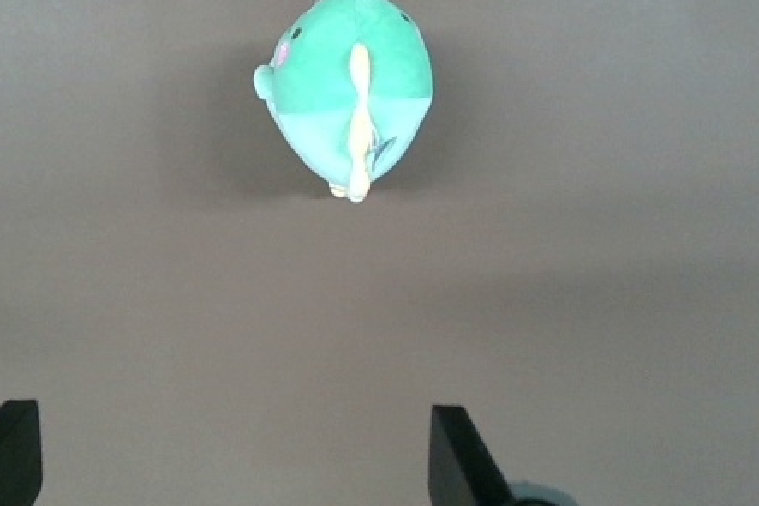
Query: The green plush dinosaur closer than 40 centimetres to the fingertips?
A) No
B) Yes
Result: B) Yes
